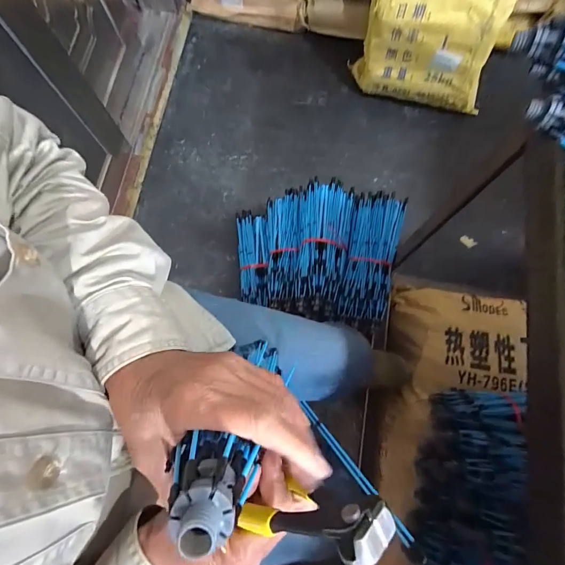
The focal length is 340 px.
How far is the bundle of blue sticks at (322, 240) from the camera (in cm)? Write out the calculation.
Endpoints: (333, 180), (326, 319)
Physical span ≈ 33.3 cm
Apparent span = √((333 - 326)² + (319 - 180)²) = 139 px
Distance from the camera = focal length × physical span / apparent span = 340 × 33.3 / 139 = 81.5 cm
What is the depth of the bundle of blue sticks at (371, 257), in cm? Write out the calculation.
Endpoints: (382, 192), (358, 321)
Physical span ≈ 30.1 cm
Apparent span = √((382 - 358)² + (321 - 192)²) = 131 px
Distance from the camera = focal length × physical span / apparent span = 340 × 30.1 / 131 = 78.1 cm
